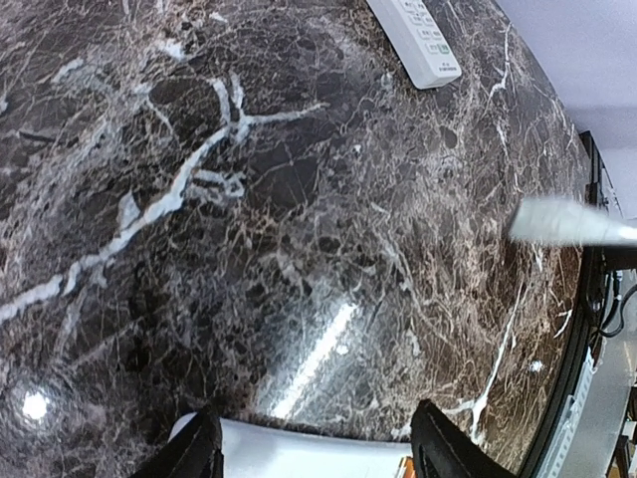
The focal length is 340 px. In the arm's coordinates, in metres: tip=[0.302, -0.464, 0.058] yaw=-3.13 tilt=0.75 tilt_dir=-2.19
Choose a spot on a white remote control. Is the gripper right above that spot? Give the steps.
White remote control: at (423, 50)
Going straight down, the gripper lands at: (268, 390)
Error right in the image ≈ 0.085 m
Error up in the image ≈ 0.178 m
Image right, in the arm's axes = (cos(yaw), sin(yaw)) = (cos(-3.13), sin(-3.13)) = (-1.000, -0.012)
Image up, in the arm's axes = (-sin(yaw), cos(yaw)) = (0.012, -1.000)
Move = error right · image right + error up · image up = 0.085 · (-1.000, -0.012) + 0.178 · (0.012, -1.000) = (-0.083, -0.179) m
Goal = tip + move = (0.302, -0.464) + (-0.083, -0.179) = (0.219, -0.643) m
Distance to move = √((-0.083)² + (-0.179)²) = 0.197 m
Lined up (within 0.02 m)? 0.197 ≥ 0.02, so no
